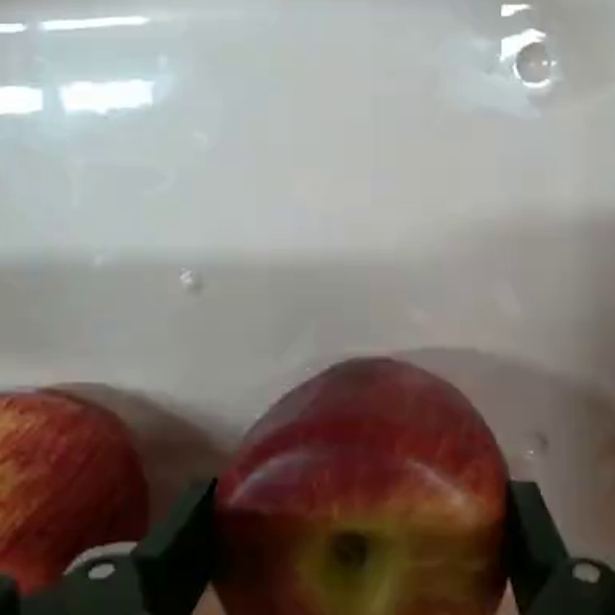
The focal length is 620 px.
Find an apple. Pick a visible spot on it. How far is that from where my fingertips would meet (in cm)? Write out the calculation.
Where the fingertips would meet: pixel (365, 500), depth ~ 15.6 cm
Apple: pixel (361, 494), depth ~ 12.4 cm
Ahead = object depth - fingertip depth = 12.4 - 15.6 = -3.2 cm
Right of the fingertips ~ 0.1 cm
Down from the fingertips ~ -1.1 cm
Straight-line distance = sqrt(ahead**2 + right**2 + down**2) = sqrt((-3.2)**2 + 0.1**2 + (-1.1)**2) = 3.4 cm
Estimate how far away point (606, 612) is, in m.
0.09
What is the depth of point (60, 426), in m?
0.16
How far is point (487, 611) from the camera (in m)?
0.13
